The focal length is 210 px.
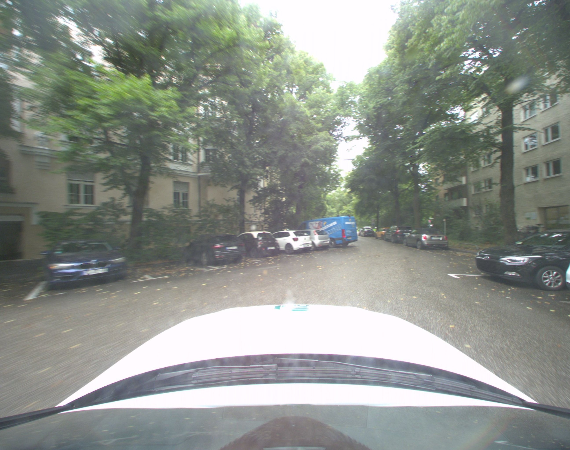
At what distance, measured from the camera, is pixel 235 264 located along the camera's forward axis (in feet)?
30.6

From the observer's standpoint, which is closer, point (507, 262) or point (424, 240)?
point (507, 262)

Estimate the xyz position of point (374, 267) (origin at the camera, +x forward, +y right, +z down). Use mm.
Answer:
(7906, 3174, 1588)

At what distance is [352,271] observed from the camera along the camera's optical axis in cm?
722

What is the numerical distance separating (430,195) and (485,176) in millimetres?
6550

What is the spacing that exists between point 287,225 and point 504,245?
55.5 ft

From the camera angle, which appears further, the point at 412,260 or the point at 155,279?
the point at 412,260

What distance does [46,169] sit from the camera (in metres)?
13.0

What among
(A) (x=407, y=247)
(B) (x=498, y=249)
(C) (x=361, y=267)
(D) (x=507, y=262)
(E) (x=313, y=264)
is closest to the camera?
(D) (x=507, y=262)

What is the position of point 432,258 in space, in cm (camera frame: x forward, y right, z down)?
(1021, 688, 163)

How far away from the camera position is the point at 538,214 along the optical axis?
18317 mm

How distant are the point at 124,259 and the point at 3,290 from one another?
3176 millimetres

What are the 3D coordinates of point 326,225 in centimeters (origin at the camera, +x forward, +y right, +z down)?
(1618, 288, 17)

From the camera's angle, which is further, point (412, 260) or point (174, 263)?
point (174, 263)

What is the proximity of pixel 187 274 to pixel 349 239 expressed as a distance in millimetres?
11262

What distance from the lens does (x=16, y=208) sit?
12091 millimetres

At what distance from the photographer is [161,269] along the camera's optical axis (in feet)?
29.3

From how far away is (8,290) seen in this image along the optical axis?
6.24 metres

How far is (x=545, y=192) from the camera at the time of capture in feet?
57.8

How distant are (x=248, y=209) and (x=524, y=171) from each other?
27.1 meters

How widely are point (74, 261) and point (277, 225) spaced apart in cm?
1292

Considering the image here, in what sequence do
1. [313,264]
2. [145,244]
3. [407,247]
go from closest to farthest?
[313,264] → [145,244] → [407,247]

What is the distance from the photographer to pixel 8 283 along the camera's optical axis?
299 inches
